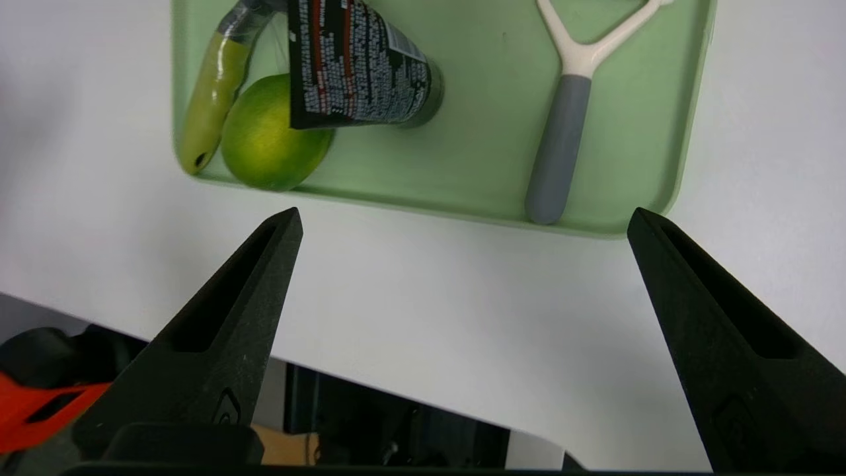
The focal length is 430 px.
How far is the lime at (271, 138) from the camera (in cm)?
26.6
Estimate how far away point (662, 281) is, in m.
0.100
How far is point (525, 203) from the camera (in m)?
0.259
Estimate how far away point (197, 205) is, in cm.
37.7
